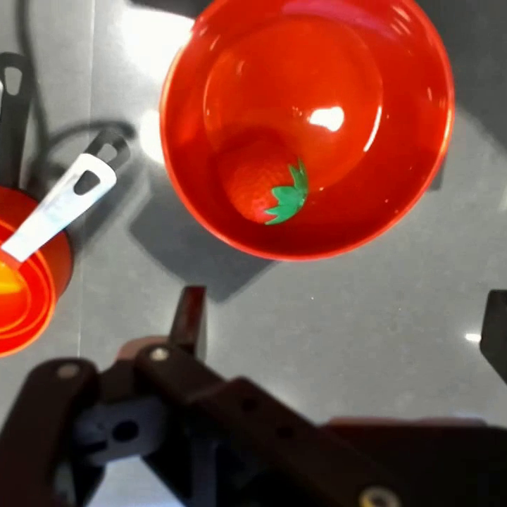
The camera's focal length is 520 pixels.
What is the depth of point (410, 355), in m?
0.370
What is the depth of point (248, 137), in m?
0.290
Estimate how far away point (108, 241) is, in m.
0.315
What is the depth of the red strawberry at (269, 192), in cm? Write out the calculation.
Real size ≈ 4.4 cm
Edges: (250, 143), (282, 222)
Size in pixels = √((282 − 250)² + (222 − 143)²) = 85 px
Distance = focal length × real size / size in pixels = 520 × 4.4 / 85 = 26.9 cm
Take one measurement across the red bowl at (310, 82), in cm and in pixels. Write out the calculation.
Real size ≈ 13.4 cm
Edges: (160, 130), (451, 130)
Size in pixels = 451 − 160 = 291 px
